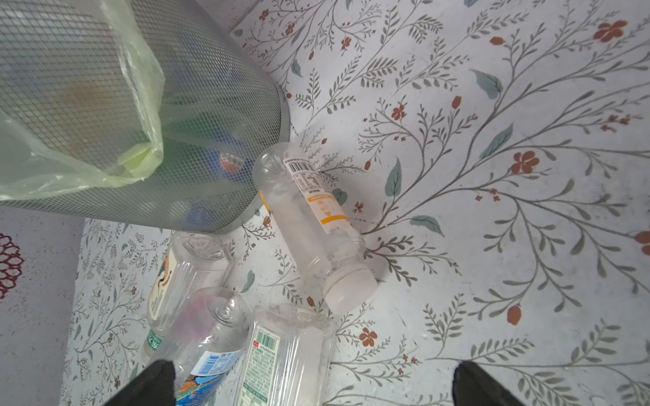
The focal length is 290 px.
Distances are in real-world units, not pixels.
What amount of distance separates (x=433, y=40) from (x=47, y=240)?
87.2 centimetres

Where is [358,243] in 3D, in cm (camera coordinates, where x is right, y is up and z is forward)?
(2.4, -2.9, 21.9)

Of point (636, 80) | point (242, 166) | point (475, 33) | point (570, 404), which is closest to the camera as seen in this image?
point (570, 404)

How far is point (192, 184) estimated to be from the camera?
26.8 cm

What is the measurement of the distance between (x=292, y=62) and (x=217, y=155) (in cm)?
16.6

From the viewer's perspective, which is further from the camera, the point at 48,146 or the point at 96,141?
the point at 96,141

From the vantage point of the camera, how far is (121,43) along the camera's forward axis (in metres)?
0.179

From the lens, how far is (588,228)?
175mm

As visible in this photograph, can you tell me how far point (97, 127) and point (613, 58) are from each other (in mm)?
334

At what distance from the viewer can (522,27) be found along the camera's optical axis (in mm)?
225

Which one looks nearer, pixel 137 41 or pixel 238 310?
pixel 137 41

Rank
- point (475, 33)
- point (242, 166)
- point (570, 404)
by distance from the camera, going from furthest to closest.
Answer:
point (242, 166) > point (475, 33) > point (570, 404)

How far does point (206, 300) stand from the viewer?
0.273 metres

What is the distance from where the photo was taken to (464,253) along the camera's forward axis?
208 millimetres

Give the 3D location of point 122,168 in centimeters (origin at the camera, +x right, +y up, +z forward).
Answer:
(-14.2, 2.3, 19.9)

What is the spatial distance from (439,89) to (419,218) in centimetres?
10.5

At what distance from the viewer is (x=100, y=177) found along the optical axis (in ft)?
0.611

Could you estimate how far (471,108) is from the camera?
0.231 m

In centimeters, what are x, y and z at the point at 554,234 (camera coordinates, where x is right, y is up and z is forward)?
(14.2, -1.8, 18.3)

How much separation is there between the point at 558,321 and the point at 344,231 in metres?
0.138

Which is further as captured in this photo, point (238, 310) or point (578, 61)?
point (238, 310)

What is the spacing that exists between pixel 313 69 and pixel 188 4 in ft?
0.459

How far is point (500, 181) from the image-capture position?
20.7 centimetres
